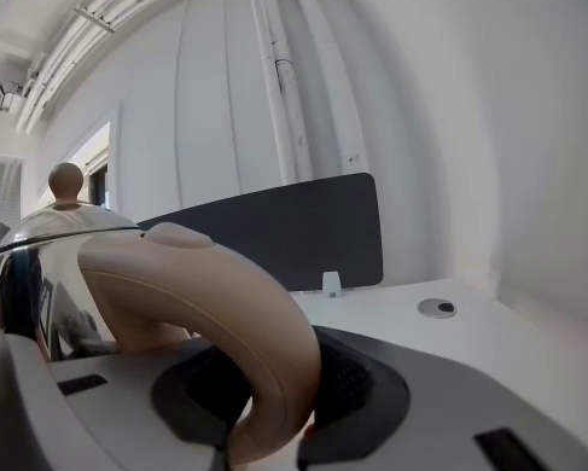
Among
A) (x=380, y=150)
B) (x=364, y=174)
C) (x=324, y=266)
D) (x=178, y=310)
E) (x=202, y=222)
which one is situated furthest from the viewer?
(x=380, y=150)

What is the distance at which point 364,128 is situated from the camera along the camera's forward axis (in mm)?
609

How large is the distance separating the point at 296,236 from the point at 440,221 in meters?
0.504

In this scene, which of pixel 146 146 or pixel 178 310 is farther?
pixel 146 146

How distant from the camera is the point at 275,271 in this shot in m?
0.414

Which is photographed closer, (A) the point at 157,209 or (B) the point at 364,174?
(B) the point at 364,174

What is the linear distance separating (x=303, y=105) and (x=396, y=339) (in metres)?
0.775

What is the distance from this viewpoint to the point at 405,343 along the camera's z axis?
0.697 ft

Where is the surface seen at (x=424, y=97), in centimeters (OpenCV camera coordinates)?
(42.7, -44.9, 44.2)

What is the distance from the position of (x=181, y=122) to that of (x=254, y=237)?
75.4cm

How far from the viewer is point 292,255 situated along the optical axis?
40.0cm

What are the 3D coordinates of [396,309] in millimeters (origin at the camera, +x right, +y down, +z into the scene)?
(187, 134, 295)

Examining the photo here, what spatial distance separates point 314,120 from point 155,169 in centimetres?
78.3

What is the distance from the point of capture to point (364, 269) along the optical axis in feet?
1.232

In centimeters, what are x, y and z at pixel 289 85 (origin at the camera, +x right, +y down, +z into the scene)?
(-1.3, -54.6, 55.6)

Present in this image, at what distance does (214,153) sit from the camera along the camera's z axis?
69.4 centimetres

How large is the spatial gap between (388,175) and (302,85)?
0.490 metres

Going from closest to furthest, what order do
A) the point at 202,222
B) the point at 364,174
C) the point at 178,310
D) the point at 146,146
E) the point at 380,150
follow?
the point at 178,310 < the point at 364,174 < the point at 202,222 < the point at 380,150 < the point at 146,146

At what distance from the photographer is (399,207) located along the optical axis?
623mm

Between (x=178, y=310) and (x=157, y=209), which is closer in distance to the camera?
(x=178, y=310)

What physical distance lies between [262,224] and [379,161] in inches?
19.96

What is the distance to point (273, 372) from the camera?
6.4cm

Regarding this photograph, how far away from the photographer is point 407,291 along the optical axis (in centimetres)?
35.2
